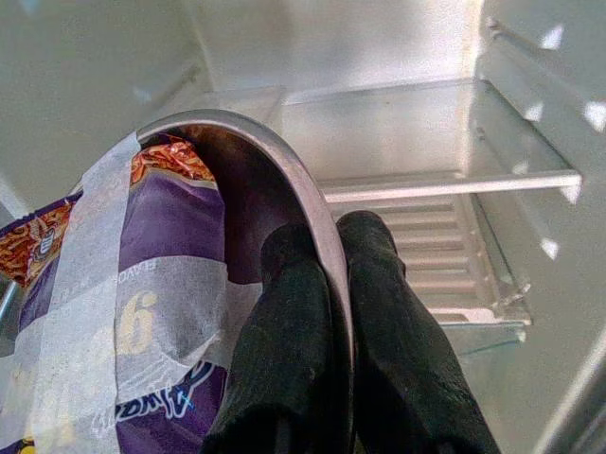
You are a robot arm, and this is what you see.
Input: Which sits further from the lens, the point at x=574, y=254 or the point at x=359, y=266?
Output: the point at x=574, y=254
Input: Which sits further from the lens, the point at x=535, y=24 or the point at x=501, y=60?
Output: the point at x=501, y=60
Input: Which sits further from the lens, the point at x=211, y=355 or the point at x=543, y=69?
Output: the point at x=543, y=69
Input: Determine whether the point at x=311, y=236 is located at a distance greater than 17 cm from the camera. Yes or no?
Output: no
Input: Can you estimate how far the point at x=501, y=60 is from the point at x=535, y=24?
Output: 7.4 cm
